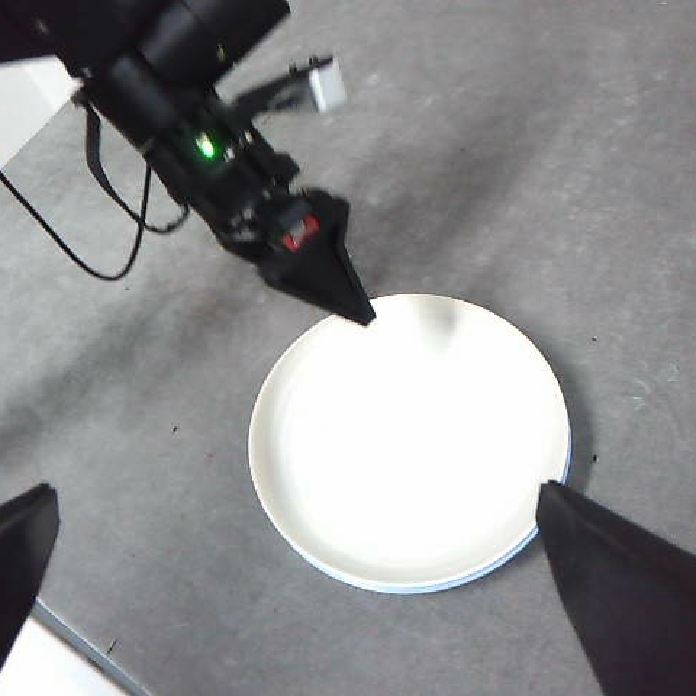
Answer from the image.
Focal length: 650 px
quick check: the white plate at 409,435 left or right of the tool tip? right
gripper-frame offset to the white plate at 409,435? right by 3.0 inches, then down by 5.6 inches, then forward by 11.2 inches
